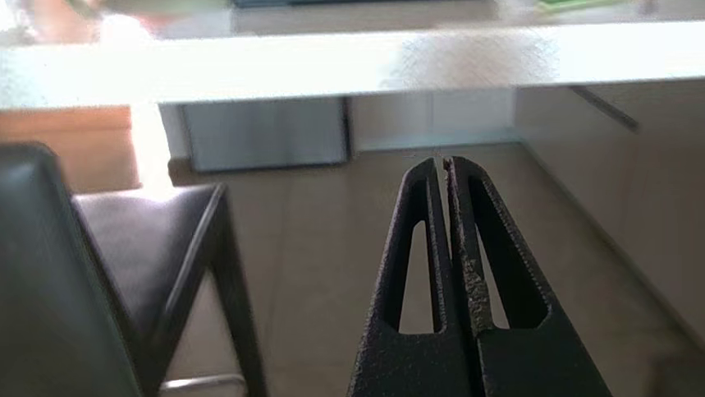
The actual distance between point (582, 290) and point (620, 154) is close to 38.4cm.
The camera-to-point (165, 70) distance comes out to 34.0cm.
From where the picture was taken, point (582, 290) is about 139.8cm away.
